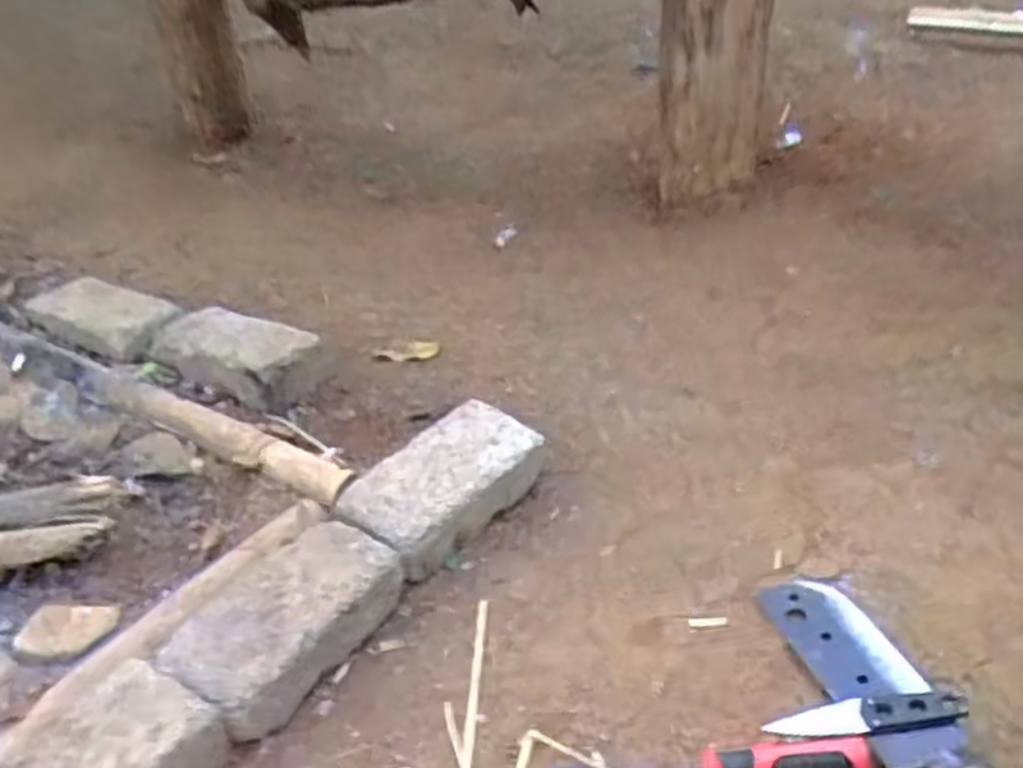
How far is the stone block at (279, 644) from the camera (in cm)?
79.7
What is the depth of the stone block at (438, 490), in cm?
92.5
